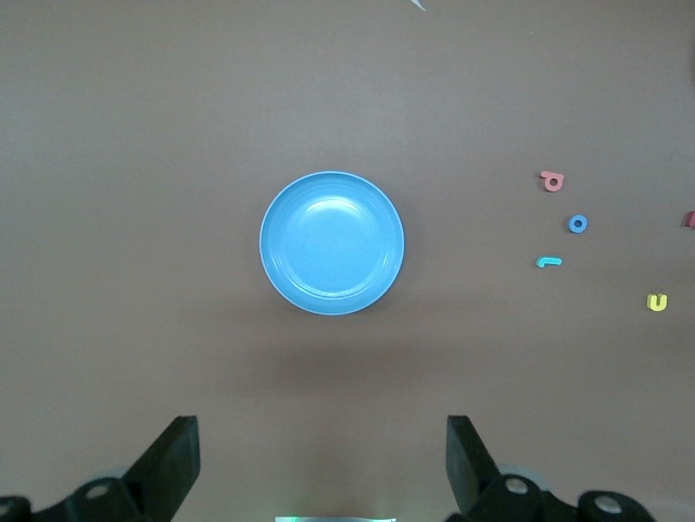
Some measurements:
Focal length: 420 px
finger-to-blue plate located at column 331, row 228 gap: 0.441 m
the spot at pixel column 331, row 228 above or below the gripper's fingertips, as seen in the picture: above
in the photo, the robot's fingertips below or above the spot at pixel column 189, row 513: above
